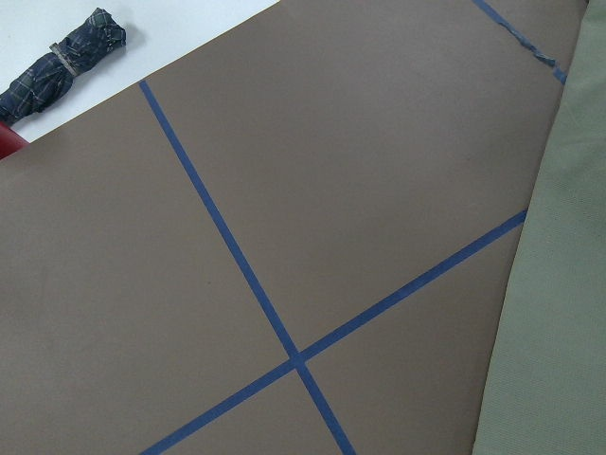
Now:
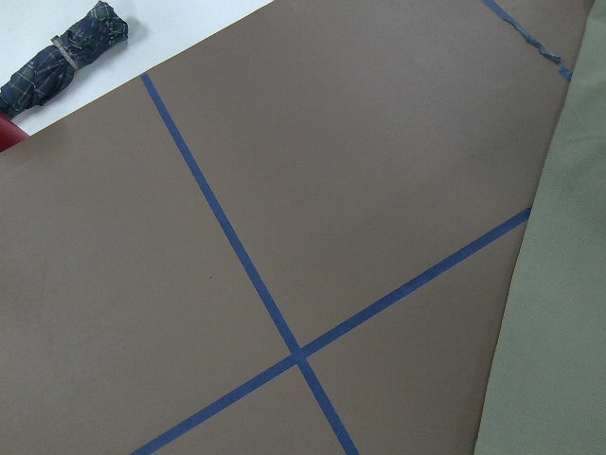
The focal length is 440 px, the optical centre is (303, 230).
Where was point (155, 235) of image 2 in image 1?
[154, 241]
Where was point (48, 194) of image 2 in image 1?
[48, 202]
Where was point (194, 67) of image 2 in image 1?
[191, 74]
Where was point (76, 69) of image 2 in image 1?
[74, 76]
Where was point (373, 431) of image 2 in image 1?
[372, 434]
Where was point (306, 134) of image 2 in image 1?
[303, 139]
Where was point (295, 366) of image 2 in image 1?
[294, 370]
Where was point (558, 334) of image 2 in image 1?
[555, 335]
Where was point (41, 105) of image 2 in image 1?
[40, 112]
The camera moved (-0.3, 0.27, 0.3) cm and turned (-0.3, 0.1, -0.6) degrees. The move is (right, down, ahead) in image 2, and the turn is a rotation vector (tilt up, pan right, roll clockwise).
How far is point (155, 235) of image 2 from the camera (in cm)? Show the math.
Same point in image 1: (154, 241)
Lens distortion: small
With the camera's turn undone = (154, 241) rotated by (0.3, -0.1, 0.6) degrees = (153, 237)
Shift in x = 153 − 155 = -2 px, too small to triangulate
Depth by eye ≈ 47.2 cm
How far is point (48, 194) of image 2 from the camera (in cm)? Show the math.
Same point in image 1: (48, 202)
Lens distortion: small
With the camera's turn undone = (48, 202) rotated by (0.3, -0.1, 0.6) degrees = (47, 197)
Shift in y = 197 − 194 = 3 px, too small to triangulate
Depth by eye ≈ 50.9 cm
